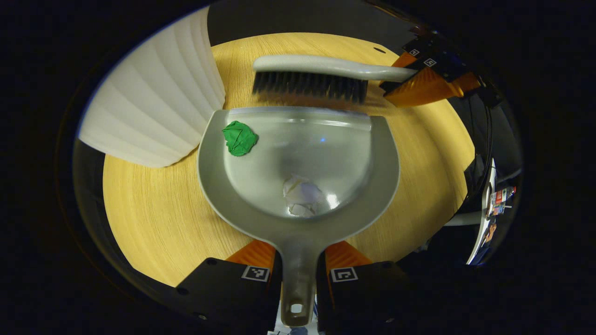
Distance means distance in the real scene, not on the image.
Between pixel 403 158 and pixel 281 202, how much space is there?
0.674 feet

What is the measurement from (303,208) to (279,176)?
4.8cm

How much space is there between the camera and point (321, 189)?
16.2 centimetres

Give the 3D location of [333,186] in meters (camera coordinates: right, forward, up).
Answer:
(0.041, 0.164, -0.022)

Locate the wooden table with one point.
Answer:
(153, 214)

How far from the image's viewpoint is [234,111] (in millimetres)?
167

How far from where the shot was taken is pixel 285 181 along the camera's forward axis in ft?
0.534

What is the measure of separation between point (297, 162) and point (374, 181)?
9.2cm

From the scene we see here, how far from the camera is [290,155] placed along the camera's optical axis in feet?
0.558

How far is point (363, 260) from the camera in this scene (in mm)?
78

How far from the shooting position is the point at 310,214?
0.504 feet

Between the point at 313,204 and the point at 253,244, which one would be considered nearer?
the point at 253,244

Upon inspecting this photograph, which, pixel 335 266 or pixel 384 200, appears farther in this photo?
pixel 384 200

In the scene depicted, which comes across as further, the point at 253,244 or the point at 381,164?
the point at 381,164

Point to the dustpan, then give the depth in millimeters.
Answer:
(298, 158), 169 millimeters

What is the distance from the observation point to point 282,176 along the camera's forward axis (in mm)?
165

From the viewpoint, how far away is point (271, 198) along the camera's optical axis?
15.9cm

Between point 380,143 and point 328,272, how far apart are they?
164 mm

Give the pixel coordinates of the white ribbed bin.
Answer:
[153,107]

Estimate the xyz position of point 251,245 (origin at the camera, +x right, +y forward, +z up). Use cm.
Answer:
(-3.7, 10.2, -6.9)
